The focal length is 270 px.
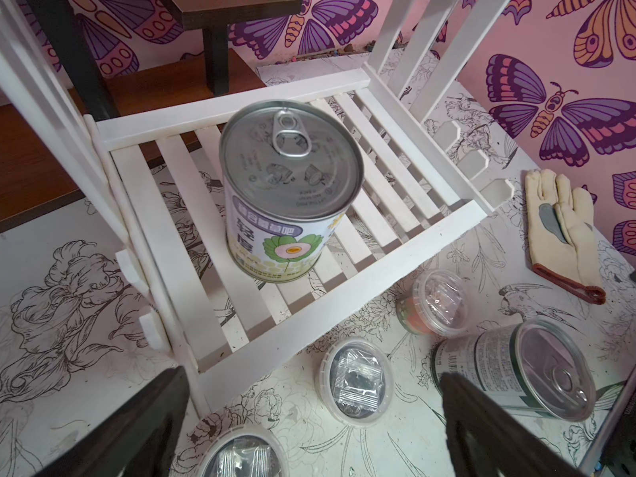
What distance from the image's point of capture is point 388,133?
285 mm

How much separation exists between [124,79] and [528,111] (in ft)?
2.552

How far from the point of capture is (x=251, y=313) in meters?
0.177

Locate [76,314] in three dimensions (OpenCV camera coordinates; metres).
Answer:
(-0.237, 0.070, 0.260)

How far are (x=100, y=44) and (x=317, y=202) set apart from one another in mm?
455

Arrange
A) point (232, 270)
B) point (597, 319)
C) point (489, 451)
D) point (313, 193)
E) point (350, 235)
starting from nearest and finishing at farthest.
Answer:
point (489, 451), point (313, 193), point (232, 270), point (350, 235), point (597, 319)

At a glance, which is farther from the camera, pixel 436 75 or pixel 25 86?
pixel 436 75

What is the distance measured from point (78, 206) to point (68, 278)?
0.082 metres

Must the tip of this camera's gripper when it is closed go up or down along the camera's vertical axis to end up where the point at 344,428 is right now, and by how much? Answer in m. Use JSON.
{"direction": "down", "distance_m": 0.134}

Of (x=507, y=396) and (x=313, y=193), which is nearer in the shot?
(x=313, y=193)

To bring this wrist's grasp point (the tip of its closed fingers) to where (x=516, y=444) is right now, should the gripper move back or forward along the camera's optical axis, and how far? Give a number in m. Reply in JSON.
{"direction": "back", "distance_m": 0.031}

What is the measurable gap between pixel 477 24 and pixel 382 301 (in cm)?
27.6

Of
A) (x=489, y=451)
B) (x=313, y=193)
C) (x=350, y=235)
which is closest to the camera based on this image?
(x=489, y=451)

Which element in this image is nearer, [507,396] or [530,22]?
[507,396]

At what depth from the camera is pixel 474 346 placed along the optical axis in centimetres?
27.9

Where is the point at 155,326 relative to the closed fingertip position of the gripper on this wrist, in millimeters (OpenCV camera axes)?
(-76, -10, 30)

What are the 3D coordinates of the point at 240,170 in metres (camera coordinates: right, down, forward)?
(-0.037, -0.031, 0.127)

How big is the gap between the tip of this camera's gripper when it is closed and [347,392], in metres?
0.164

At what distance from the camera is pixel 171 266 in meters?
0.177

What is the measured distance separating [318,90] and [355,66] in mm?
338

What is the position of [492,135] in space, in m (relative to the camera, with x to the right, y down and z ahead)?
(0.372, -0.206, 0.572)

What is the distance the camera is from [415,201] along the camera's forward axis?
9.91 inches

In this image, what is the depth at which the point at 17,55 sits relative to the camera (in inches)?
3.55

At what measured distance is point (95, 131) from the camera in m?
0.188

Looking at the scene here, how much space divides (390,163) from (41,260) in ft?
1.205

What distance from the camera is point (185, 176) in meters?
0.207

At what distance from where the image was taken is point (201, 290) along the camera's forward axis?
0.175 m
